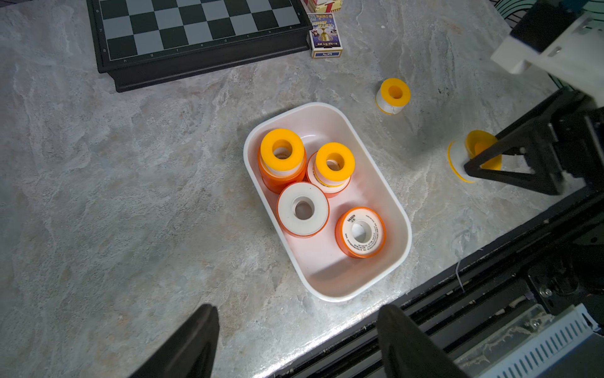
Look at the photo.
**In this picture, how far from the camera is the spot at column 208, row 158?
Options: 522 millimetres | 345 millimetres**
345 millimetres

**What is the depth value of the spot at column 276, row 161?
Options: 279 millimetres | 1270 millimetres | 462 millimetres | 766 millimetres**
279 millimetres

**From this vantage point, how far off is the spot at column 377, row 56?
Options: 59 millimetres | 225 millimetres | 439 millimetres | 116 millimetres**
439 millimetres

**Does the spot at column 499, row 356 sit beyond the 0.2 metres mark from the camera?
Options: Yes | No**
Yes

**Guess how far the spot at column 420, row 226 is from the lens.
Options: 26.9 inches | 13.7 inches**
13.7 inches

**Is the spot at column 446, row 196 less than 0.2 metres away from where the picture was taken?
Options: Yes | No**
No

